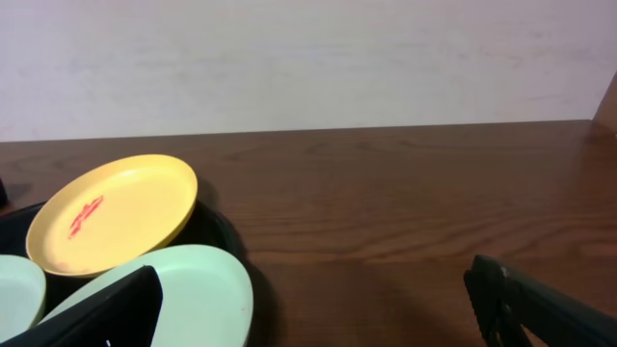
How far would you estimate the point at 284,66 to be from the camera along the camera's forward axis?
54.9 centimetres

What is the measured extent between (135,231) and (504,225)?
1.433 feet

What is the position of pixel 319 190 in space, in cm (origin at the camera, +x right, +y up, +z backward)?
(2.0, -2.6, -45.1)

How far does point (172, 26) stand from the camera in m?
0.510

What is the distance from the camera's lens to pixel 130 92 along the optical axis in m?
0.567

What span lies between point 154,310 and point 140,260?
23.7 cm

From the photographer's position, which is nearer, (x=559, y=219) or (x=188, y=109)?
(x=559, y=219)

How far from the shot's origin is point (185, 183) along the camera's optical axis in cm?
40.2

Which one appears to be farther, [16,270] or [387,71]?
[387,71]

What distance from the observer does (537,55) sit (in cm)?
54.5

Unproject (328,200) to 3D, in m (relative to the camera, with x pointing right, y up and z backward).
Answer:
(0.031, -0.039, -0.429)

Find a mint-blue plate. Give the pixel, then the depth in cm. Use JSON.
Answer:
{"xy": [193, 294], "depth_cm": 28.5}

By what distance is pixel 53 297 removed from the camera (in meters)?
0.294

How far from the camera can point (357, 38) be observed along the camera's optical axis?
0.526 m

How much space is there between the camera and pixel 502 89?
0.577 metres

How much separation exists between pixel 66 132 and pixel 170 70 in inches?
10.23

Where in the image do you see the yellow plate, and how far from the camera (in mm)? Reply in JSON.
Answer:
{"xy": [111, 211], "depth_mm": 379}

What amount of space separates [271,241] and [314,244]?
0.051 metres
